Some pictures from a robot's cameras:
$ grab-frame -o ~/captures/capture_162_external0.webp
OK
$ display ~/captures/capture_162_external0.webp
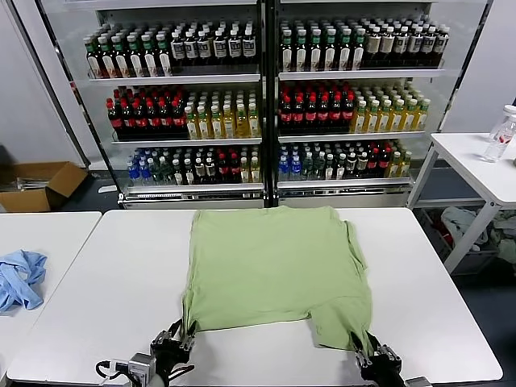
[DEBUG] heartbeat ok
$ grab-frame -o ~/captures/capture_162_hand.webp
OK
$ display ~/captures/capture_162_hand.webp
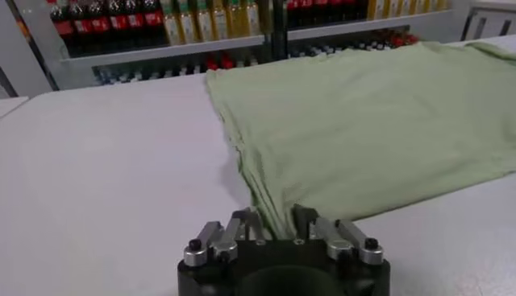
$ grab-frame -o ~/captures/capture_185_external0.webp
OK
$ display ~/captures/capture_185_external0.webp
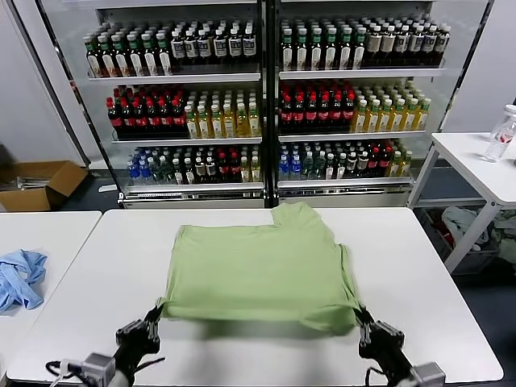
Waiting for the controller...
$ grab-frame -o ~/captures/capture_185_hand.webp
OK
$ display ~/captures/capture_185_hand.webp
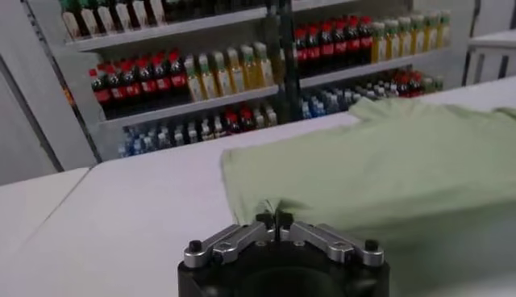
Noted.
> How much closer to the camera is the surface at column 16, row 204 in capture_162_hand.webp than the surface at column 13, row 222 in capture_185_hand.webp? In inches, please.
7.7 inches
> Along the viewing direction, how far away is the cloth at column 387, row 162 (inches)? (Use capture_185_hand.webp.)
17.9 inches
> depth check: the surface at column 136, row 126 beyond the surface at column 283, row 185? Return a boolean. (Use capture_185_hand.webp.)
true
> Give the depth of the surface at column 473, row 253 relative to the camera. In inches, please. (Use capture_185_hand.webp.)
11.2 inches
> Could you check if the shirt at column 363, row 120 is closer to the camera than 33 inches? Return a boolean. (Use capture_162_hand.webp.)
true
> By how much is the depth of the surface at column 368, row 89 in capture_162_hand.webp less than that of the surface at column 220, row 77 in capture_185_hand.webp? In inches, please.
34.3 inches
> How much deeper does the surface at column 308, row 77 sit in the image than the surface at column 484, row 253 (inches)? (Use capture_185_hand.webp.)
42.1 inches
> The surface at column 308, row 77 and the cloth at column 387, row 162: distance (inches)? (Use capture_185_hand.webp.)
38.8 inches
